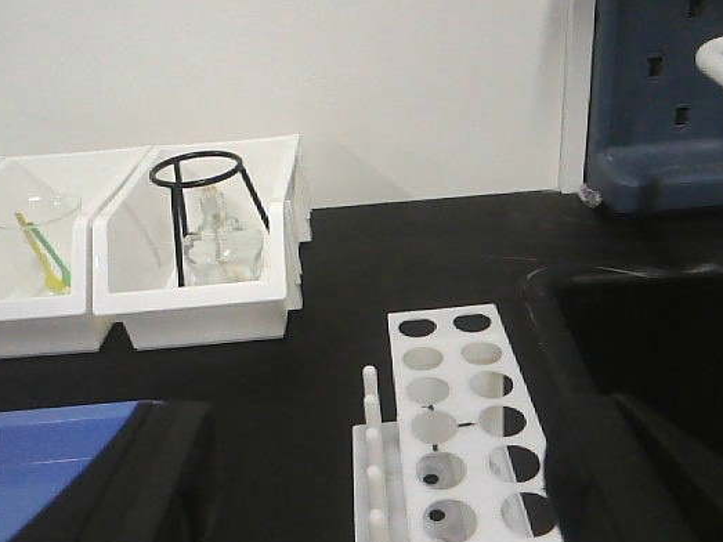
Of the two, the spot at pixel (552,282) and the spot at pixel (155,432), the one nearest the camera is the spot at pixel (155,432).
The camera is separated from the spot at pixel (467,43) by 72.1 centimetres.
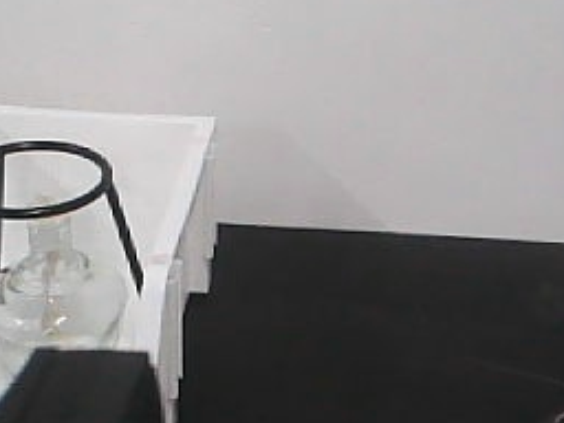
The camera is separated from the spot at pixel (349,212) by 79.0 centimetres.
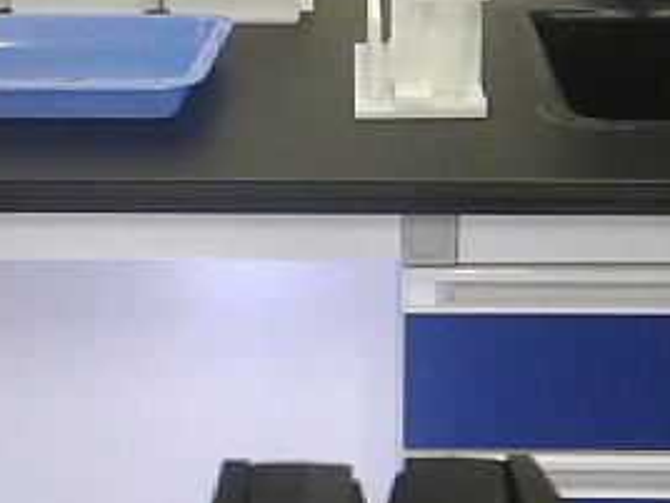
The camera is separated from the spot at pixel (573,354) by 85.2 centimetres.
